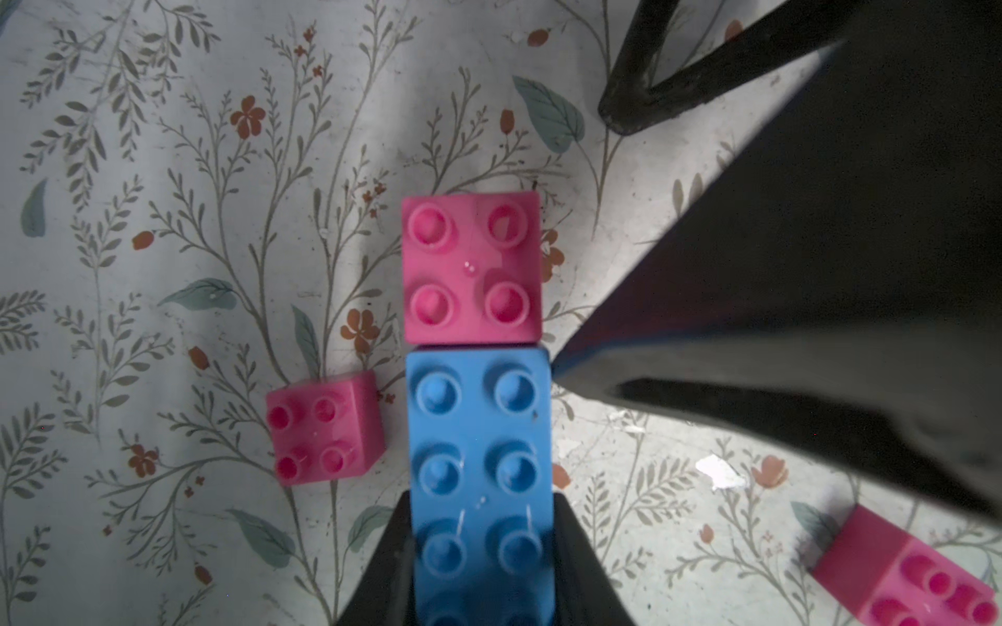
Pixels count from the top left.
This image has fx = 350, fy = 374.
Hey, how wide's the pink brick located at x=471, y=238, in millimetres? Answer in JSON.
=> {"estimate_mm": 30}
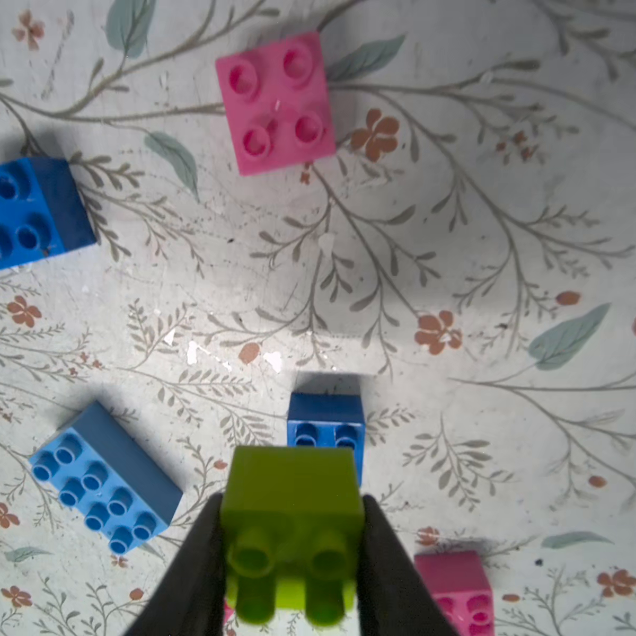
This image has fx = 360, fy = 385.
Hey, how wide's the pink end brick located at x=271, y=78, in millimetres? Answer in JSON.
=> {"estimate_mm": 31}
